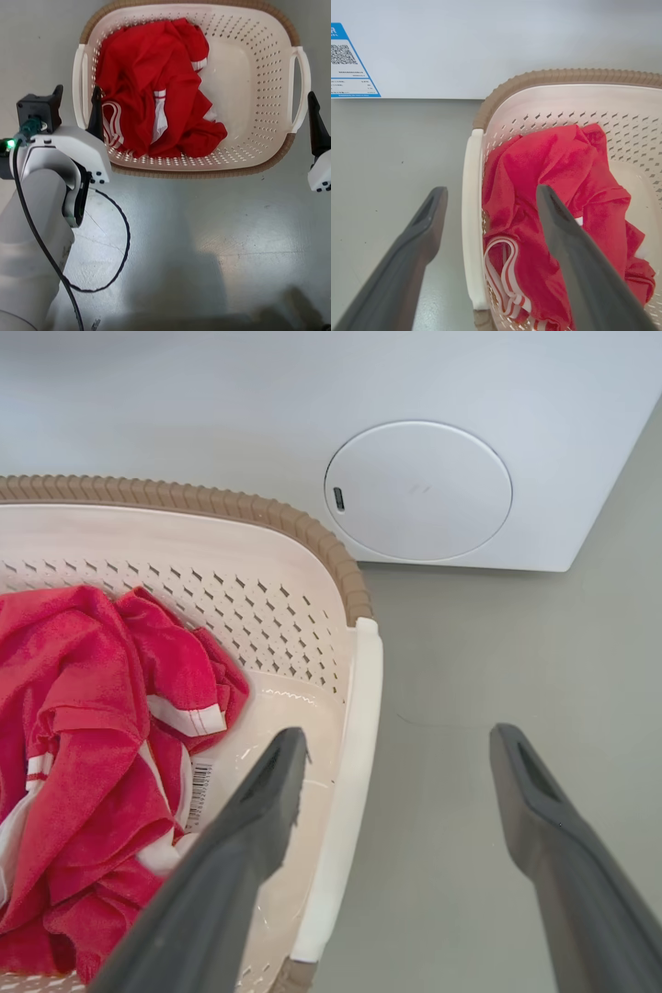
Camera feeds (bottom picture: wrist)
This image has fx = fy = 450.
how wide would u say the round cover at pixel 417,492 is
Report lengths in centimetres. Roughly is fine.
Around 12 centimetres across.
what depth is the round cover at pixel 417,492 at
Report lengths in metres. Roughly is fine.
About 0.28 metres from the camera.
